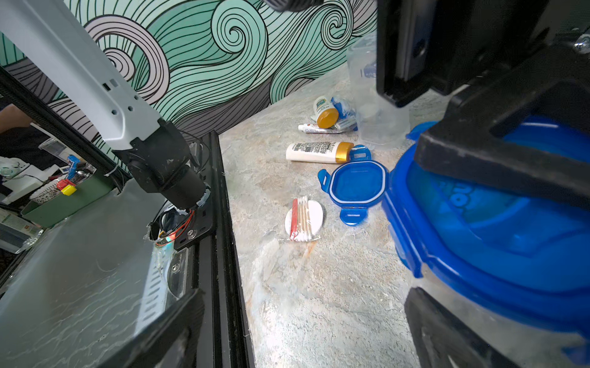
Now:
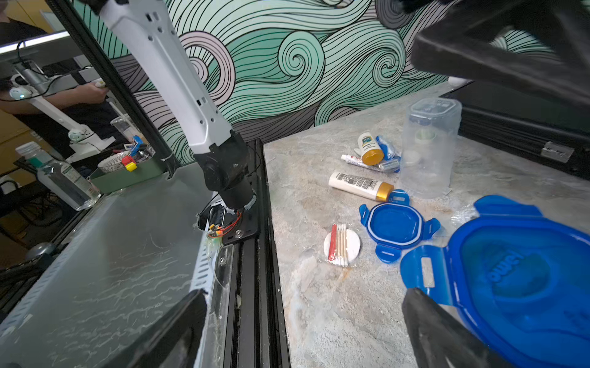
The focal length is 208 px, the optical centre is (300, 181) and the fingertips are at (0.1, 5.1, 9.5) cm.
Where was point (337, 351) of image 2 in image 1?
[306, 337]
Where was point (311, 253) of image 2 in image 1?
[273, 236]
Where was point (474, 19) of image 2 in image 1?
out of view
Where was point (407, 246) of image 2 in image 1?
[372, 202]
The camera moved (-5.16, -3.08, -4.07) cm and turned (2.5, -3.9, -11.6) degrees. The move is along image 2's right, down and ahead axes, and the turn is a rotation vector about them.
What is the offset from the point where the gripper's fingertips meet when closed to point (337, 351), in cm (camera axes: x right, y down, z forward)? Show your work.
Match in image 1: (306, 337)
Lens distortion: small
With the camera's turn undone = (306, 337) rotated by (-2.5, 3.9, 11.6) degrees = (287, 351)
Shift in x = 287 − 337 = -50 px
Pixels from centre = 287 − 300 = -13 px
Depth = (focal length × move right − pixels from centre × move ahead) ÷ shift = (208 × (-5.16) − (-13) × (-4.07)) ÷ (-50) = (-1073.28 − 52.91) ÷ (-50) = -1126.19 ÷ (-50) = 22.5 cm
Right of the camera ≈ 4.0 cm
Down from the camera ≈ 17.2 cm
From the fingertips = (right, down, depth) − fingertips = (4.0, 17.2, 22.5) − (0.1, 5.1, 9.5) = (3.9, 12.1, 13.0) cm
Between the fingers? no
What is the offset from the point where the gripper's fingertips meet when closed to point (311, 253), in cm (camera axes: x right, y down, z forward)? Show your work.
Match in image 1: (273, 236)
Lens distortion: small
With the camera's turn undone = (273, 236) rotated by (-2.5, 3.9, 11.6) degrees = (276, 240)
Shift in x = 276 − 311 = -35 px
Pixels from centre = 276 − 300 = -24 px
Depth = (focal length × move right − pixels from centre × move ahead) ÷ shift = (208 × (-5.16) − (-24) × (-4.07)) ÷ (-35) = (-1073.28 − 97.68) ÷ (-35) = -1170.96 ÷ (-35) = 33.5 cm
Right of the camera ≈ 1.8 cm
Down from the camera ≈ 10.8 cm
From the fingertips = (right, down, depth) − fingertips = (1.8, 10.8, 33.5) − (0.1, 5.1, 9.5) = (1.7, 5.7, 24.0) cm
Between the fingers? no
